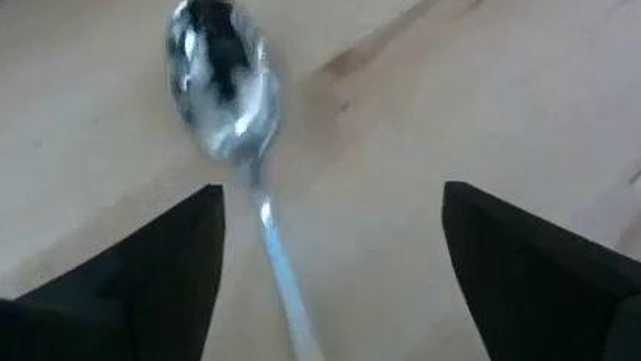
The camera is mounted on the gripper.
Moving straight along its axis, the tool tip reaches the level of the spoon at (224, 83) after 54 mm.
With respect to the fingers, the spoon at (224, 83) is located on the left.
